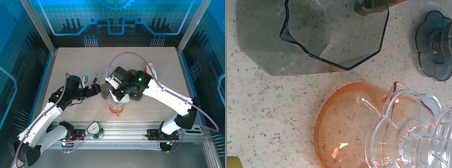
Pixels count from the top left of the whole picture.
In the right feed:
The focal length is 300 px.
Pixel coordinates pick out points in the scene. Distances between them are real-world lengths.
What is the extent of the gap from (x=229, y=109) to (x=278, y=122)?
43 millimetres

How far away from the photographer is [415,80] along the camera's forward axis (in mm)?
381

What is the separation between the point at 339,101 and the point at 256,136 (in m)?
0.085

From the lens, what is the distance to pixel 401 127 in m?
0.238

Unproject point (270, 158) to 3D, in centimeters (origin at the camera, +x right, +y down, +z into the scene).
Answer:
(-5.9, 6.5, 27.8)

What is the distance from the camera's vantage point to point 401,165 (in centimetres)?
23.6

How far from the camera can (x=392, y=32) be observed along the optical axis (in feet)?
1.172

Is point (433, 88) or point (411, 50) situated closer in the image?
point (411, 50)

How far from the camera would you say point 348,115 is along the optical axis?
1.049 feet

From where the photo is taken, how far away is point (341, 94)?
0.308m

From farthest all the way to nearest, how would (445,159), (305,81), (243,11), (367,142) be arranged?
(305,81) > (243,11) > (367,142) > (445,159)

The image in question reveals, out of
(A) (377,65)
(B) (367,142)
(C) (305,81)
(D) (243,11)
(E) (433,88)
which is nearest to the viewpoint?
(B) (367,142)

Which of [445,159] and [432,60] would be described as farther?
[432,60]

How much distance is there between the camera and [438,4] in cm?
40.6

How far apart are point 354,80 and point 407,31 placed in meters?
0.104

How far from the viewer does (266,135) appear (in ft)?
0.905

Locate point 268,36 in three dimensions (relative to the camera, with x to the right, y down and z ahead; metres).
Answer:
(-0.046, -0.032, 0.206)

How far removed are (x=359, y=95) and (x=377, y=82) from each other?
0.033 metres

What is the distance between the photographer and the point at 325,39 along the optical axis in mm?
307

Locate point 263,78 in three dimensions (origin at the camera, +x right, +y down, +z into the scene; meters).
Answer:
(-0.065, -0.005, 0.273)

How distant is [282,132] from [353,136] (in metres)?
0.077

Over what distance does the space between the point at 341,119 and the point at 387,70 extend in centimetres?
8.4

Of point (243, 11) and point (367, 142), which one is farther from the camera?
point (243, 11)
